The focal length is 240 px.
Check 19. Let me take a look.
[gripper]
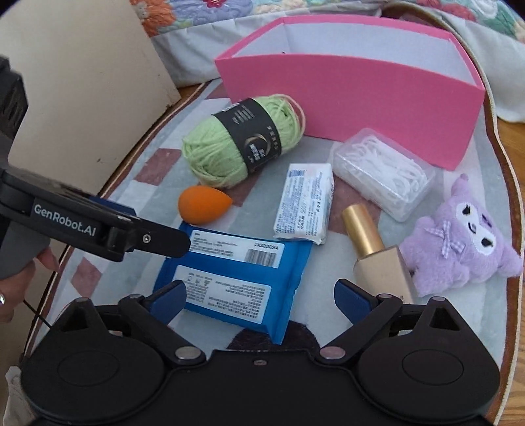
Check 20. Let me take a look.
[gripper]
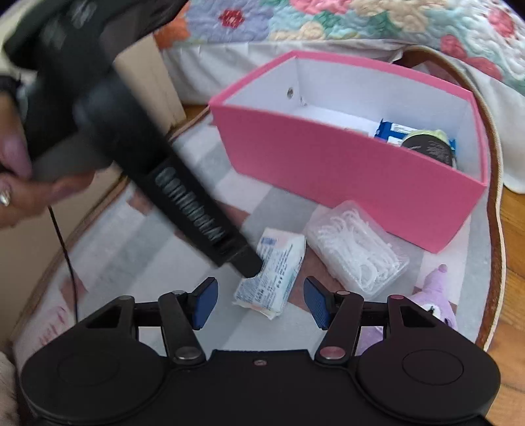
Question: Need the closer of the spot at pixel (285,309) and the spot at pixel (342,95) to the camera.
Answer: The spot at pixel (285,309).

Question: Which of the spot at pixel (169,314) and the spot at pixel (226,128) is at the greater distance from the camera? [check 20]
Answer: The spot at pixel (226,128).

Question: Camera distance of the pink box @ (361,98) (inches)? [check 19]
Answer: 7.8 in.

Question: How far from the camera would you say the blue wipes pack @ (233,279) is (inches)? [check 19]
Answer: 7.6 in.

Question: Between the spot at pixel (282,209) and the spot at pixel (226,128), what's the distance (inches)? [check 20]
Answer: 4.6 in.

